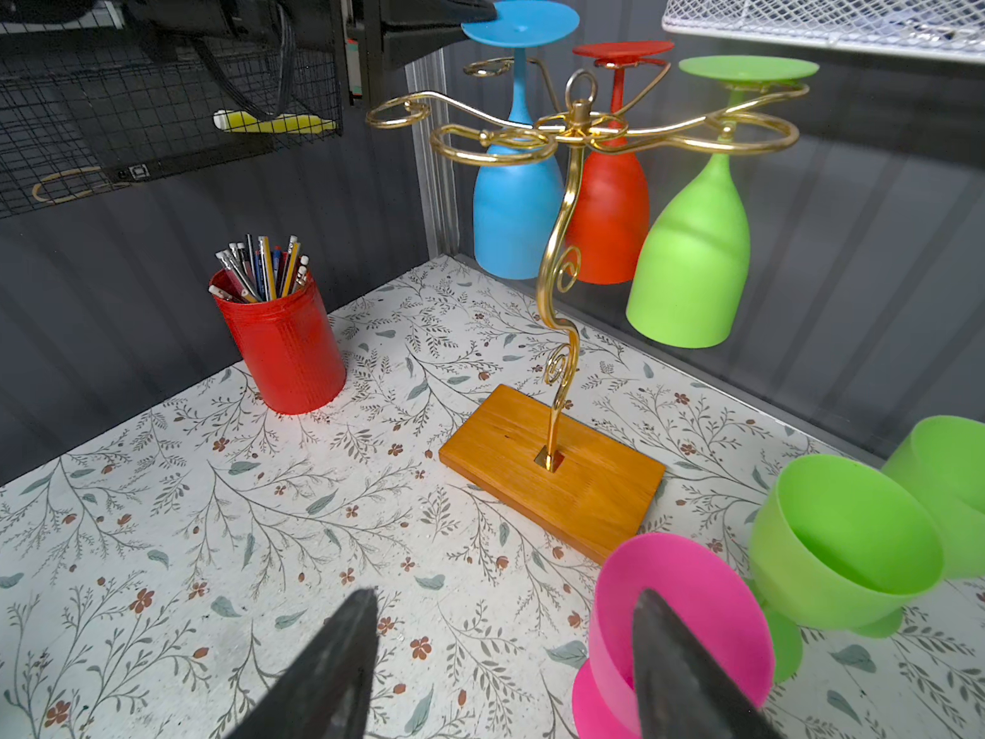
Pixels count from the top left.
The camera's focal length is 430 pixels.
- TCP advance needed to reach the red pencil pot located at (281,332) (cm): 36.3
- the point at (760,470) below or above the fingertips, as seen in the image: above
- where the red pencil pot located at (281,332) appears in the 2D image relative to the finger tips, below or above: above
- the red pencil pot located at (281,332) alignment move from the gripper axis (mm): left by 233, then down by 84
